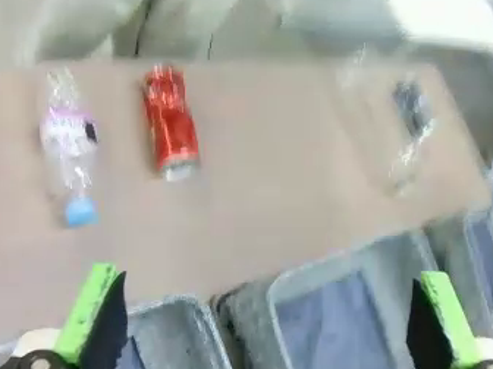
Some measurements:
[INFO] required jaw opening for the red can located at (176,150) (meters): 0.050
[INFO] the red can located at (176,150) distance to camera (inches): 23.9
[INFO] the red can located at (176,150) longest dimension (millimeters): 140
